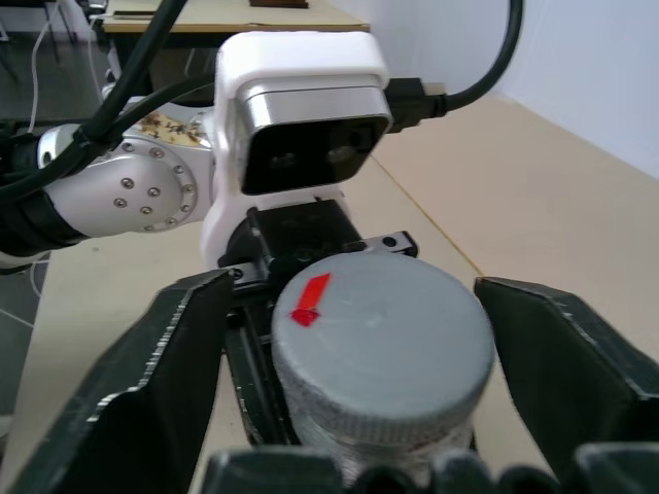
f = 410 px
- From this photo, how wide is the grey lid in cm? Leave out the unit.
= 4.6
- Estimate the distance from the camera to the grey lid. (in cm) Leave out the unit.
= 8.4
